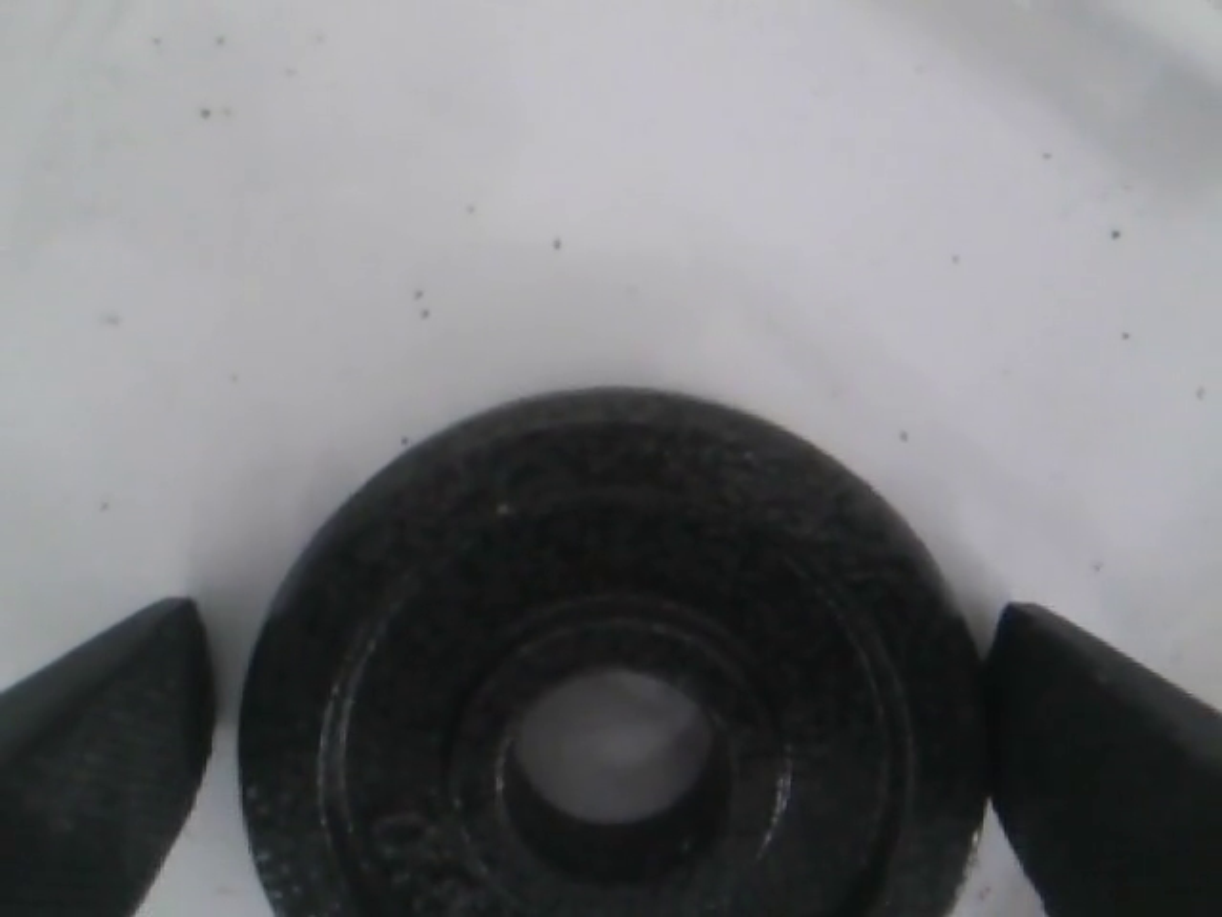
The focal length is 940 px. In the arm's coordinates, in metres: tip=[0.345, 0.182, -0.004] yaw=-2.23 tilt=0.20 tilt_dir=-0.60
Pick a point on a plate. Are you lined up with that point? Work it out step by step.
Plate: pixel (611, 495)
Going straight down, the gripper lands at: (602, 667)
Error right in the image ≈ 0.000 m
Error up in the image ≈ 0.026 m
Image right, in the arm's axes = (cos(yaw), sin(yaw)) = (cos(-2.23), sin(-2.23)) = (-0.612, -0.790)
Image up, in the arm's axes = (-sin(yaw), cos(yaw)) = (0.790, -0.612)
Move = error right × image right + error up × image up = 0.000 × (-0.612, -0.790) + 0.026 × (0.790, -0.612) = (0.021, -0.016) m
Goal = tip + move = (0.345, 0.182) + (0.021, -0.016) = (0.366, 0.166) m
Length of the move = √(0.021² + (-0.016)²) = 0.026 m
Lined up (within 0.02 m)? 0.026 ≥ 0.02, so no
